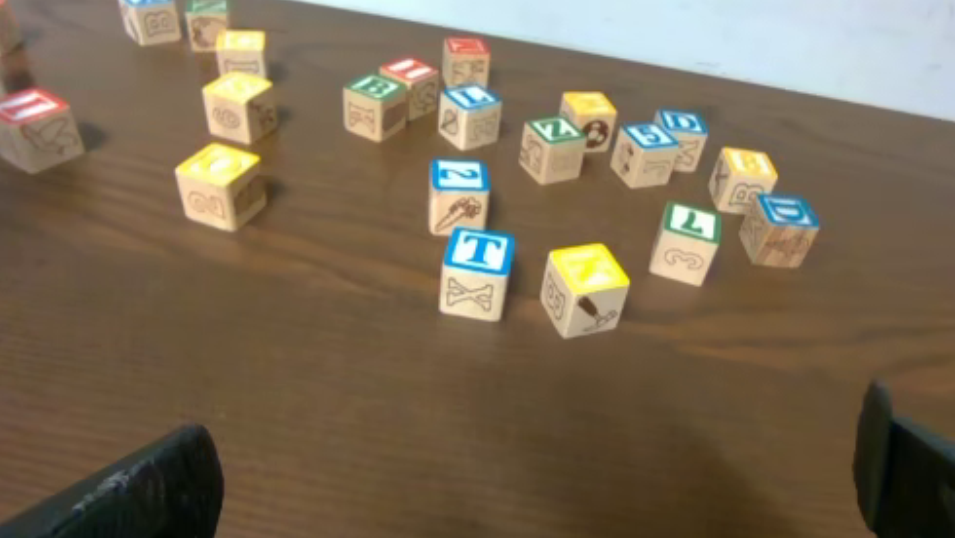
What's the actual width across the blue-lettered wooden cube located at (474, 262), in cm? 3.0 cm
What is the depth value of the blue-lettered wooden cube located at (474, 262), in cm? 28.2 cm
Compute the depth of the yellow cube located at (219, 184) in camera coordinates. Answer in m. 0.304 m
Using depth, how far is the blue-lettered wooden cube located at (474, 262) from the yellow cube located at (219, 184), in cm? 13.3 cm
